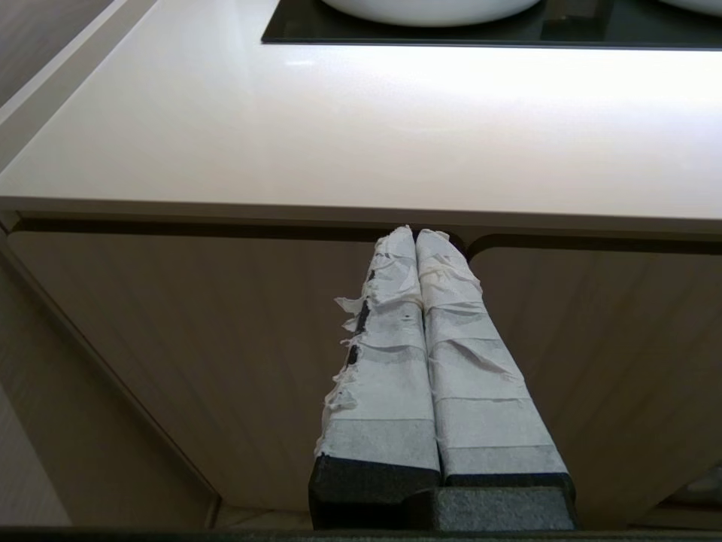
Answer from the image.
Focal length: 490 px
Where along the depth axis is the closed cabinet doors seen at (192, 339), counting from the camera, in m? 0.56 m
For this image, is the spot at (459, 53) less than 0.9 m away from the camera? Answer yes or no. yes
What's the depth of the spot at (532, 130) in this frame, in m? 0.40 m
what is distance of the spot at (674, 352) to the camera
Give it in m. 0.49 m
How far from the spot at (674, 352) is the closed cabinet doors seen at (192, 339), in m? 0.51 m
